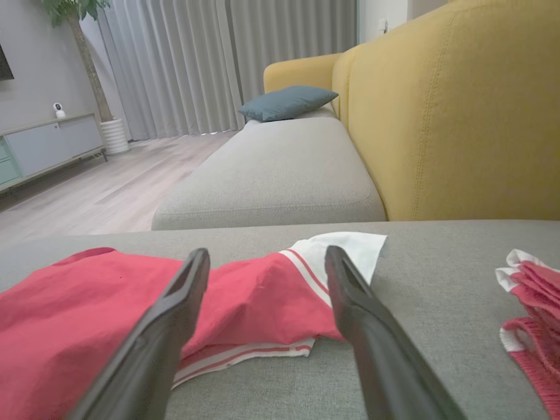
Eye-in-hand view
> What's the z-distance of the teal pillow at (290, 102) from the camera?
approx. 1673 millimeters
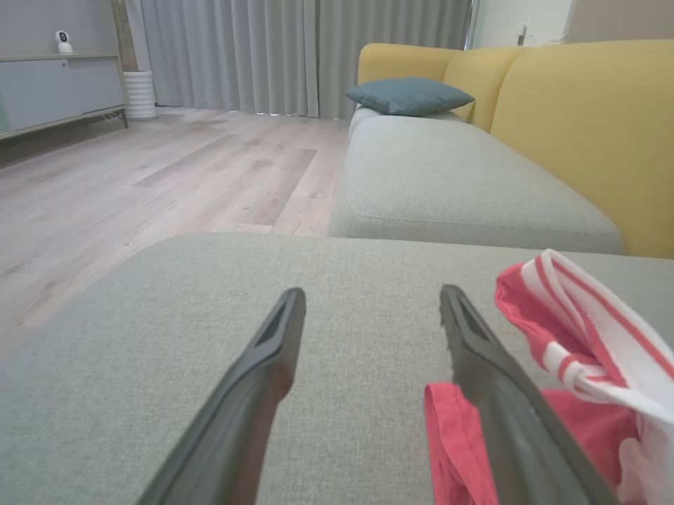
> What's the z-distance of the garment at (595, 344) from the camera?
approx. 115 millimeters
